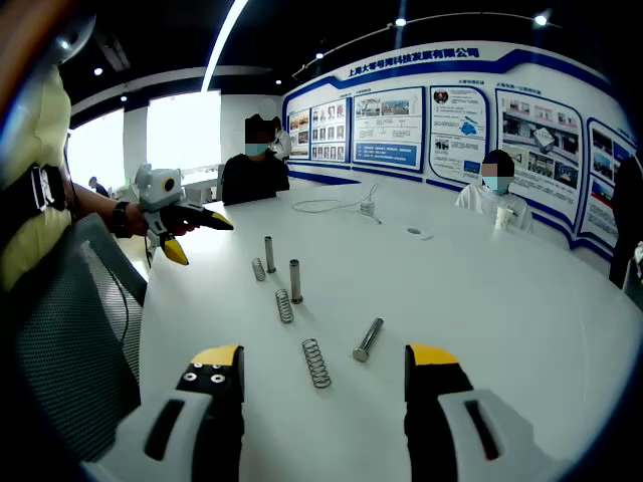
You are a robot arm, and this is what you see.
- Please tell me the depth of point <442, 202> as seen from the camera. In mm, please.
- about 910 mm
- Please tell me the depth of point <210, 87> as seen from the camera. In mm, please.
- about 2979 mm
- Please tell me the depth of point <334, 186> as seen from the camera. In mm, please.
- about 1127 mm
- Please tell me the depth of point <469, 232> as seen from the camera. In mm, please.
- about 536 mm
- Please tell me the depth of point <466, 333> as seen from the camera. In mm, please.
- about 202 mm
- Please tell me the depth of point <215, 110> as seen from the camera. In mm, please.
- about 3297 mm
